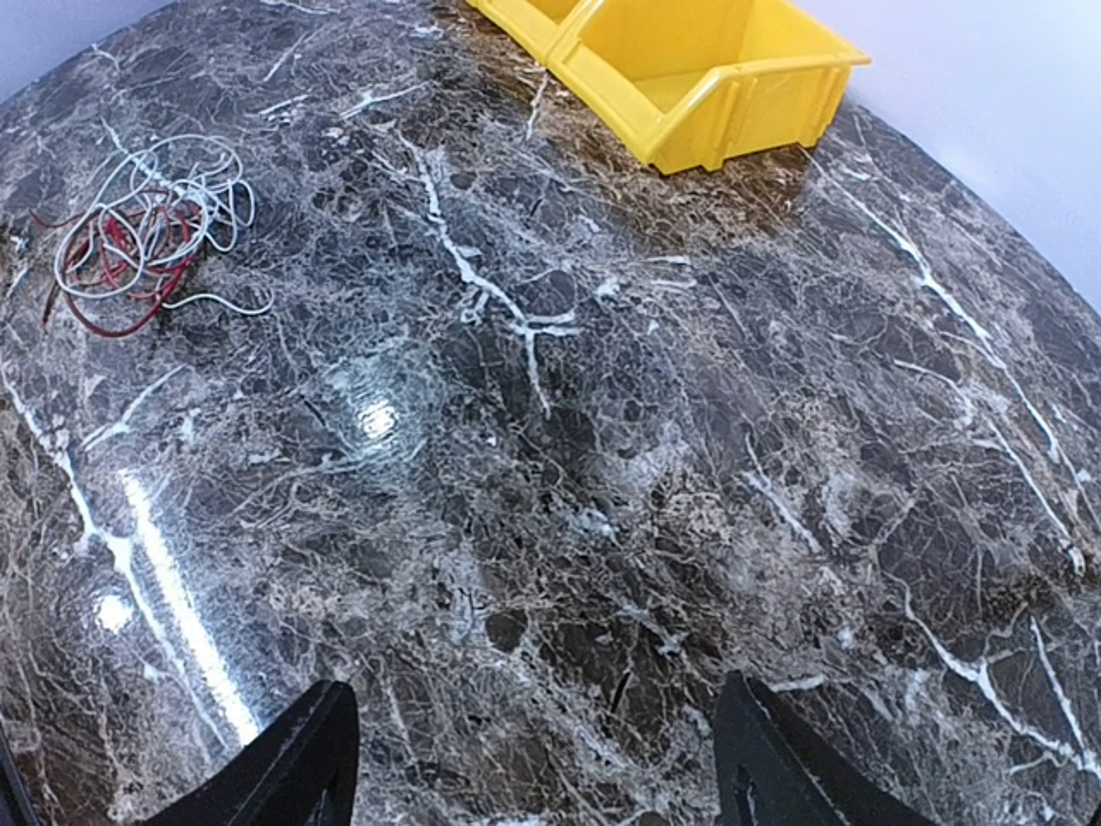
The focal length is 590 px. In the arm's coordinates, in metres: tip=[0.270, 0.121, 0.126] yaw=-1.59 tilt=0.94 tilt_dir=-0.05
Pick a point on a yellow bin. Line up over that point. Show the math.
Yellow bin: pixel (728, 90)
Spot straight below the gripper: (524, 709)
Gap right in the picture ≈ 0.106 m
Gap up in the picture ≈ 0.285 m
Picture right, in the arm's axes = (cos(yaw), sin(yaw)) = (cos(-1.59), sin(-1.59)) = (-0.019, -1.000)
Picture up, in the arm's axes = (-sin(yaw), cos(yaw)) = (1.000, -0.019)
Move = gap right × picture right + gap up × picture up = 0.106 × (-0.019, -1.000) + 0.285 × (1.000, -0.019) = (0.283, -0.111) m
Target = tip + move = (0.270, 0.121) + (0.283, -0.111) = (0.553, 0.010) m
Length of the move = √(0.283² + (-0.111)²) = 0.304 m
Already lined up (within 0.02 m)? 0.304 ≥ 0.02, so no
